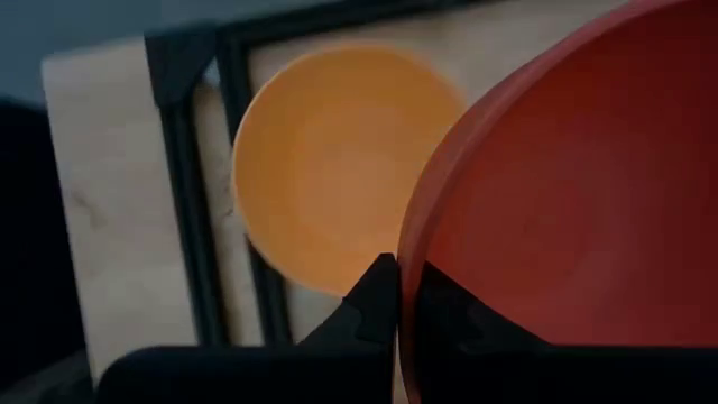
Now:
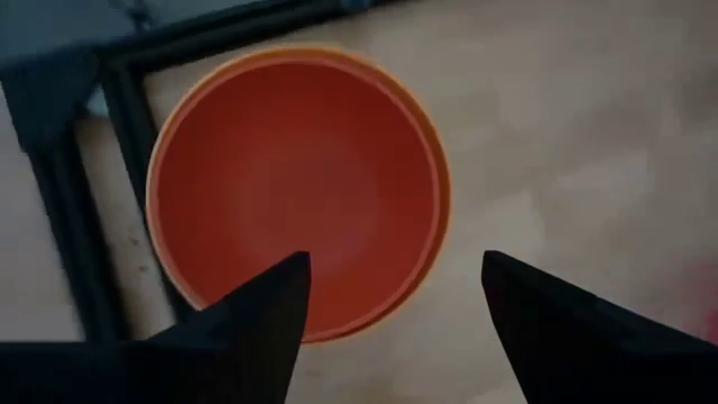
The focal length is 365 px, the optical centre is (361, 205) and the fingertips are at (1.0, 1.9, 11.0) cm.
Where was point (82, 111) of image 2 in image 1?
[200, 78]
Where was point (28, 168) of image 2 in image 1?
[158, 120]
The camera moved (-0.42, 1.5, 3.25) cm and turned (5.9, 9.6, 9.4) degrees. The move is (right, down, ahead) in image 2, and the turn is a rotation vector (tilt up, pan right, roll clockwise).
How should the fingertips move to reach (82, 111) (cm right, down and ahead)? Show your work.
In image 1: (200, 78)
Lens distortion: small
Without the rotation = (200, 78) rotated by (-5.9, -9.6, -9.4) degrees = (109, 143)
Shift in y = 143 − 111 = 32 px
Pixels from centre = 143 − 205 = -62 px
Depth = (focal length × move down − pixels from centre × move ahead) ÷ shift = (365 × 1.5 − (-62) × 3.25) ÷ 32 = (547.5 − (-201.5)) ÷ 32 = 749 ÷ 32 = 23.4 cm
Right of the camera ≈ -18.2 cm
Down from the camera ≈ -6.1 cm
Offset = (right, down, depth) − fingertips = (-18.2, -6.1, 23.4) − (1.0, 1.9, 11.0) = (-19.2, -8.0, 12.4) cm
Between the fingers? no
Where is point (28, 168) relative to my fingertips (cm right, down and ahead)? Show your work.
In image 1: (158, 120)
Lens distortion: small
Without the rotation = (158, 120) rotated by (-5.9, -9.6, -9.4) degrees = (63, 194)
Shift in x = 63 − 28 = 35 px
Pixels from centre = 63 − 361 = -298 px
Depth = (focal length × move right − pixels from centre × move ahead) ÷ shift = (365 × (-0.42) − (-298) × 3.25) ÷ 35 = (-153.3 − (-968.5)) ÷ 35 = 815.2 ÷ 35 = 23.3 cm
Right of the camera ≈ -21.6 cm
Down from the camera ≈ -2.4 cm
Offset = (right, down, depth) − fingertips = (-21.6, -2.4, 23.3) − (1.0, 1.9, 11.0) = (-22.6, -4.3, 12.3) cm
Between the fingers? no
